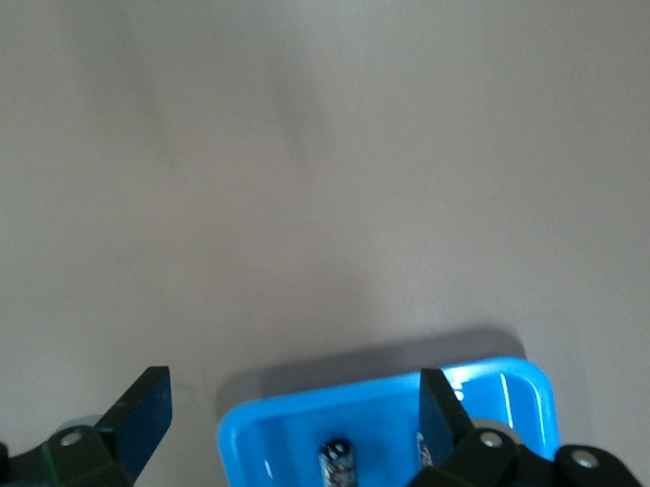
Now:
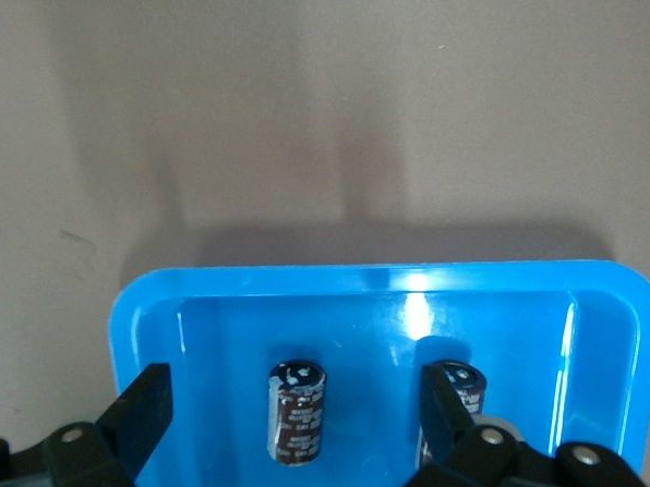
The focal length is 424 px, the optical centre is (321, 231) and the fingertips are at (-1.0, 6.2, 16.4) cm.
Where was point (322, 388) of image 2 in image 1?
[351, 458]
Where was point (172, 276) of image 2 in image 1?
[252, 408]
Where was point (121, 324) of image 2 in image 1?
[225, 440]
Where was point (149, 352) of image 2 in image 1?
[245, 455]
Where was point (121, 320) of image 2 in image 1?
[224, 438]
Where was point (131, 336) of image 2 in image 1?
[232, 447]
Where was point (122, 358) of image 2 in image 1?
[229, 463]
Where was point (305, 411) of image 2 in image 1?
[343, 473]
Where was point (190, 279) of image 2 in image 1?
[263, 409]
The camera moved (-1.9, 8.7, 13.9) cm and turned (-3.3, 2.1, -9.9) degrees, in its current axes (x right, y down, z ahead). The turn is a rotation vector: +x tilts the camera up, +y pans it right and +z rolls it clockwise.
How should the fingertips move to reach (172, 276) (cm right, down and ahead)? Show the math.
In image 1: (252, 408)
Lens distortion: small
With the camera's turn undone = (252, 408) rotated by (3.3, -2.1, 9.9) degrees = (211, 366)
Shift in y = 366 - 276 = 90 px
Pixels from centre = 366 - 231 = 135 px
Depth = (focal length × move down - pixels from centre × move ahead) / shift = (424 × 8.7 - 135 × 13.9) / 90 = (3688.8 - 1876.5) / 90 = 1812.3 / 90 = 20.1 cm
Right of the camera = (x - centre x) × depth / focal length = (172 - 321) × 20.1 / 424 = -7.1 cm
Down from the camera = (y - centre y) × depth / focal length = (276 - 231) × 20.1 / 424 = 2.1 cm
Offset = (right, down, depth) - fingertips = (-7.1, 2.1, 20.1) - (-1.0, 6.2, 16.4) = (-6.1, -4.1, 3.7) cm
Would closing now pinch that exact spot? no
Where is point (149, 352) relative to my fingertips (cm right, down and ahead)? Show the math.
In image 1: (245, 455)
Lens distortion: small
With the camera's turn undone = (245, 455) rotated by (3.3, -2.1, 9.9) degrees = (196, 409)
Shift in y = 409 - 352 = 57 px
Pixels from centre = 409 - 231 = 178 px
Depth = (focal length × move down - pixels from centre × move ahead) / shift = (424 × 8.7 - 178 × 13.9) / 57 = (3688.8 - 2474.2) / 57 = 1214.6 / 57 = 21.3 cm
Right of the camera = (x - centre x) × depth / focal length = (149 - 321) × 21.3 / 424 = -8.6 cm
Down from the camera = (y - centre y) × depth / focal length = (352 - 231) × 21.3 / 424 = 6.1 cm
Offset = (right, down, depth) - fingertips = (-8.6, 6.1, 21.3) - (-1.0, 6.2, 16.4) = (-7.6, -0.1, 4.9) cm
Would closing now pinch that exact spot? no
